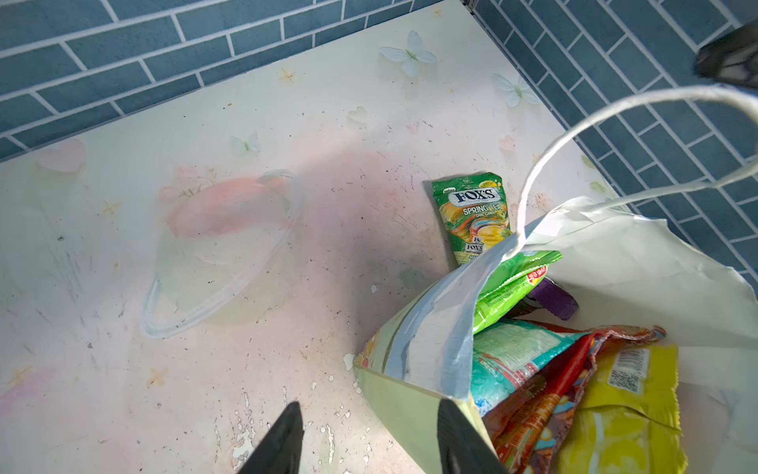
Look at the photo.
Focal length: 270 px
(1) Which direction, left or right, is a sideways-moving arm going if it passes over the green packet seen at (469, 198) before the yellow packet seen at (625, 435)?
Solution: right
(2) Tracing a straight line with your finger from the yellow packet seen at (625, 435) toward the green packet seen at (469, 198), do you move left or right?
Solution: left
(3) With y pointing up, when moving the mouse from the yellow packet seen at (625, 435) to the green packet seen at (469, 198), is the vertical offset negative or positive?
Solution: positive
